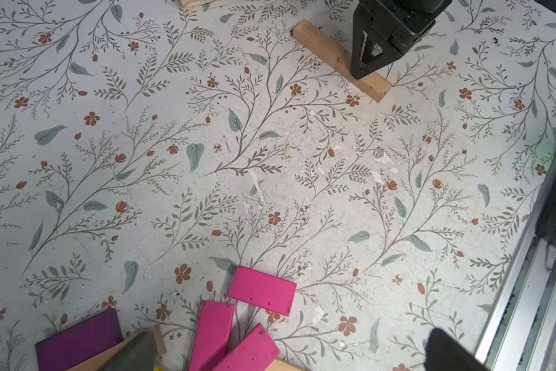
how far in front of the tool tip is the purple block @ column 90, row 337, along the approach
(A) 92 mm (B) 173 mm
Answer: (A)
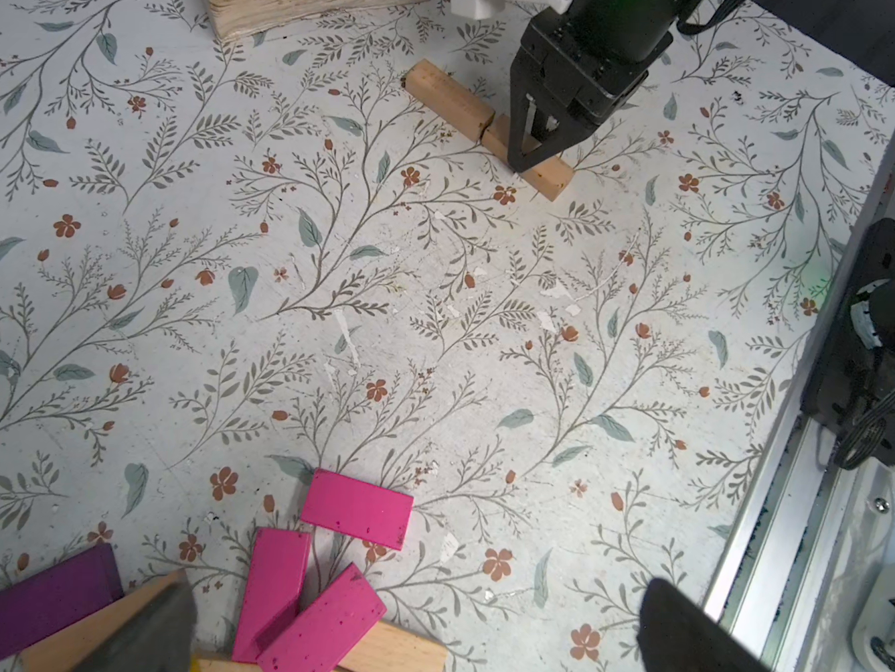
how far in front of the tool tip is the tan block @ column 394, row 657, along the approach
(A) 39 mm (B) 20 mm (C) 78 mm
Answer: (C)
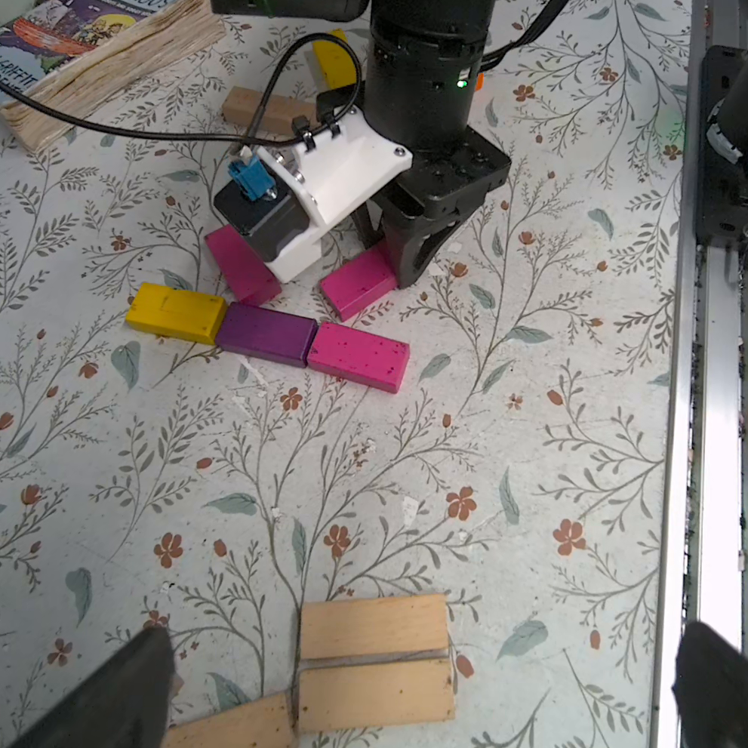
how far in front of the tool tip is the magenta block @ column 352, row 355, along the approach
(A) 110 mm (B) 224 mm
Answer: (B)
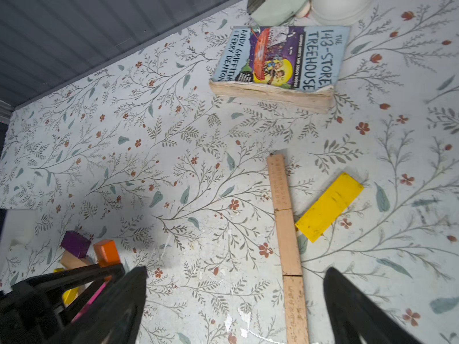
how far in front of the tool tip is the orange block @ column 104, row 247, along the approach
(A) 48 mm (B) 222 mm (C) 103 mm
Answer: (C)
